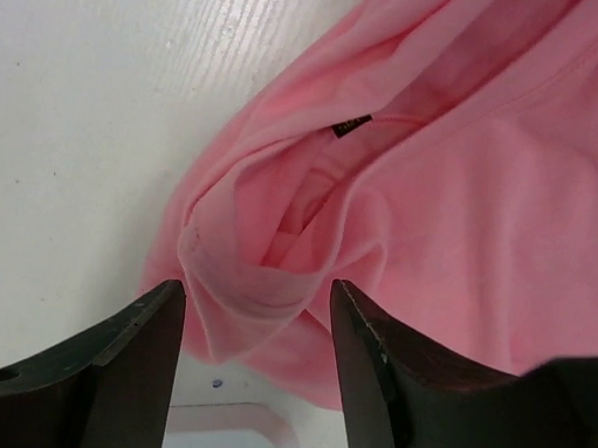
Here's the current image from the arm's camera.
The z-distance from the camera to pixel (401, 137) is 197 mm.
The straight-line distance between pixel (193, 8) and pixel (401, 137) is 100 mm.
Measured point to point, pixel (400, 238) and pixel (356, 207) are 25 mm apart.
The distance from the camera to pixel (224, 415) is 227 mm.
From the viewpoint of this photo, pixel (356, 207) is 193 mm away.
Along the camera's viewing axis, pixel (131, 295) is 212 mm out.
